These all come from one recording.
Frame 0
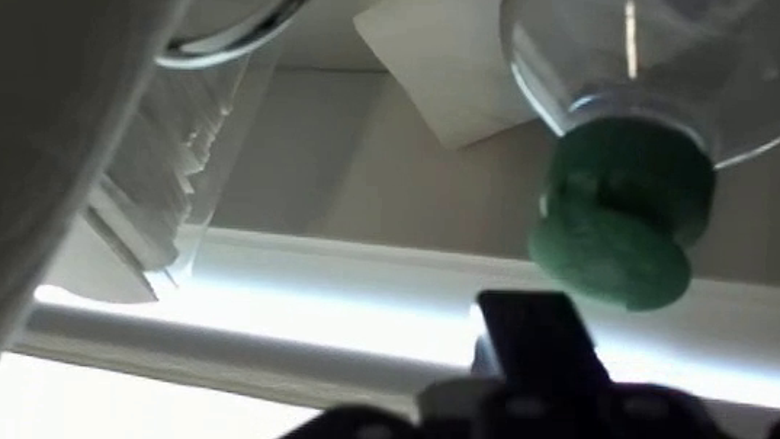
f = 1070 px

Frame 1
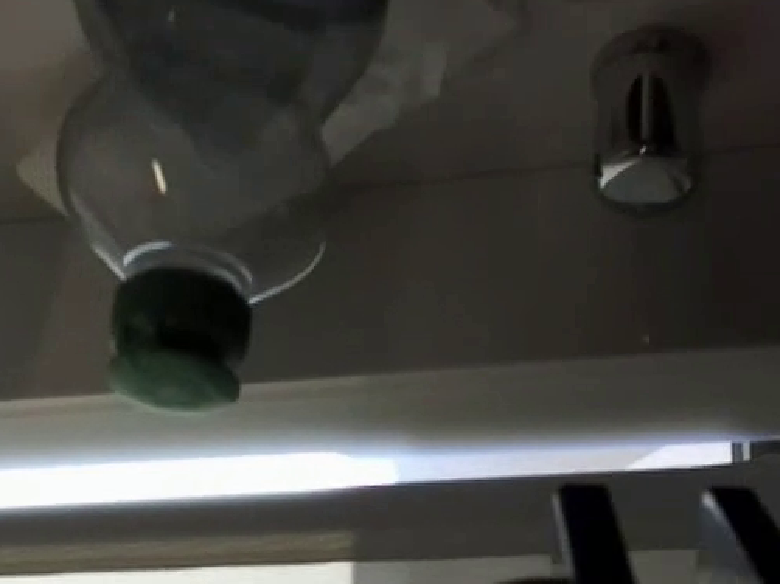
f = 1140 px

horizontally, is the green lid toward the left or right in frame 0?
Right.
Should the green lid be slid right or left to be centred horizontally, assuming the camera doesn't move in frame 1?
Right.
